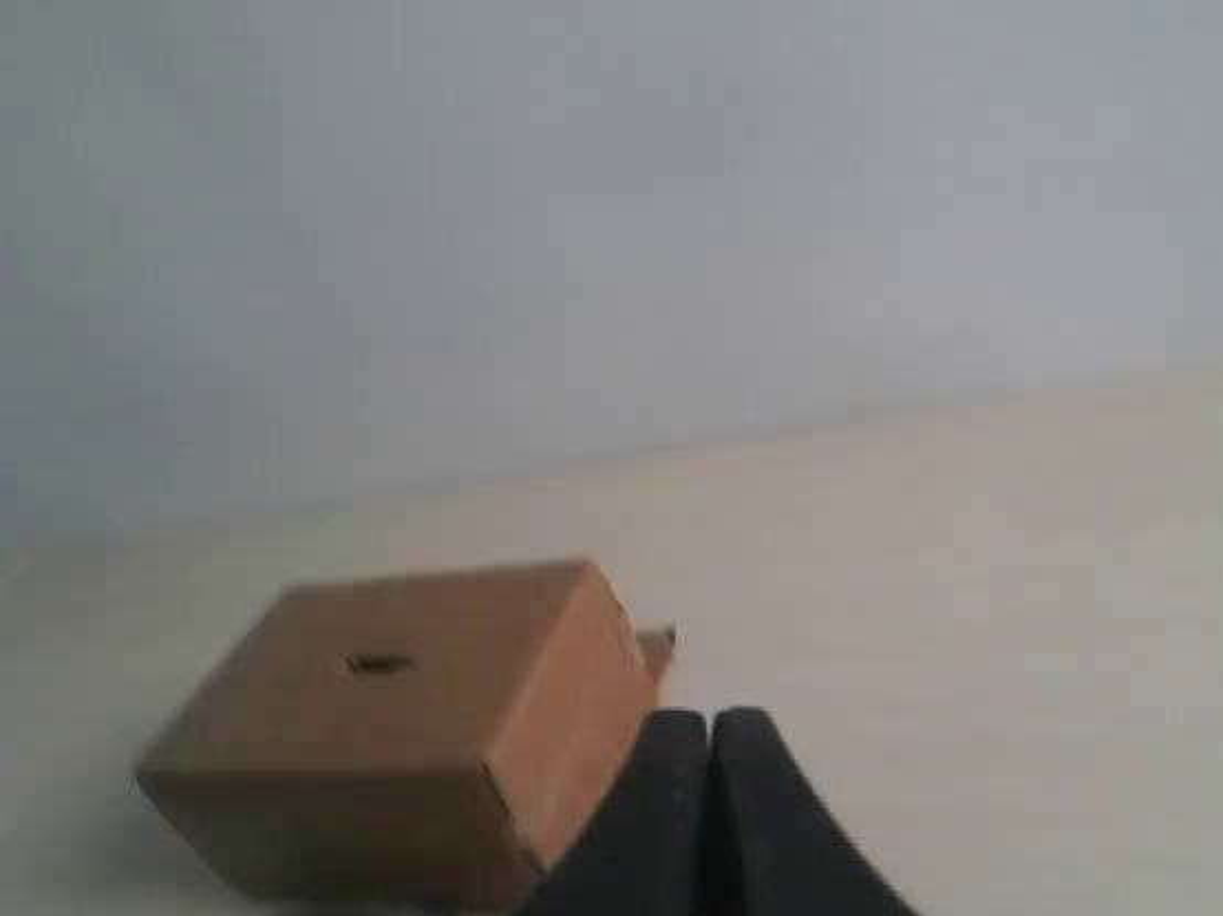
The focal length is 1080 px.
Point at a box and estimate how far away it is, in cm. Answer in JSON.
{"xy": [405, 738], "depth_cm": 46.1}
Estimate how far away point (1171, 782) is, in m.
0.449
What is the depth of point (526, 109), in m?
0.675
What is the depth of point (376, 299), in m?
0.786
